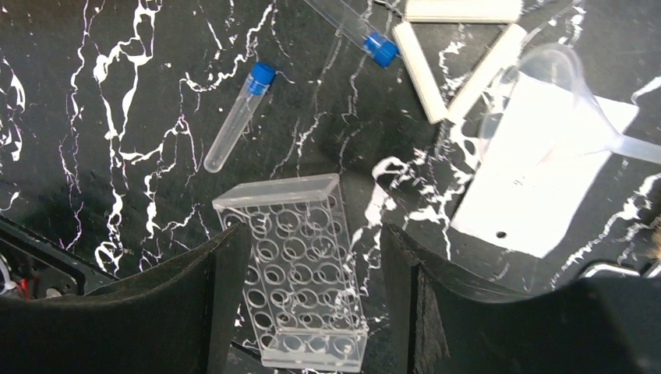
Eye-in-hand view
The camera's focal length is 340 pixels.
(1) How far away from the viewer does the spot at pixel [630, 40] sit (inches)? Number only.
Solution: 6.3
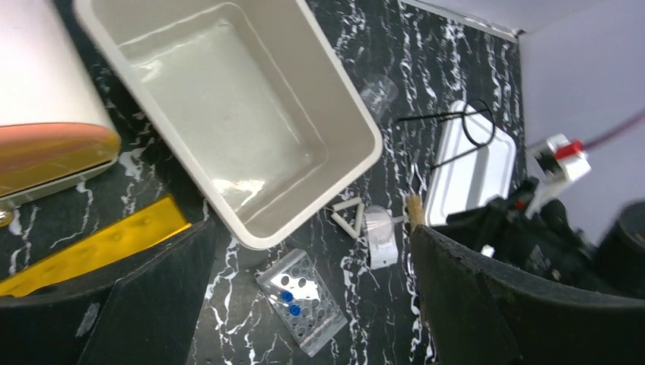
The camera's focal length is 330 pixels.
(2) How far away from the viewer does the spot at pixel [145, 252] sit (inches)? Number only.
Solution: 4.0
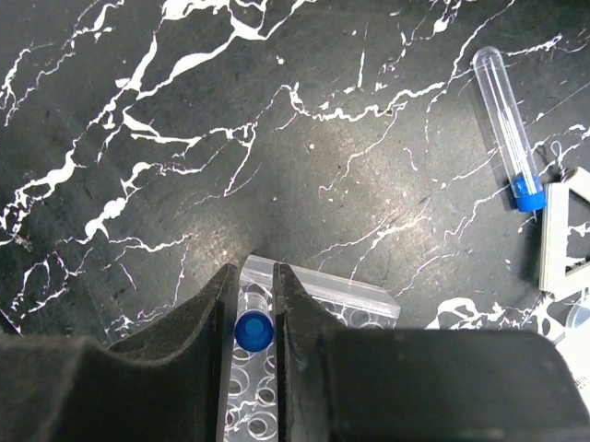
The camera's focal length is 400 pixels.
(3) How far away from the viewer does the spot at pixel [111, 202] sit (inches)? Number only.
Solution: 8.3
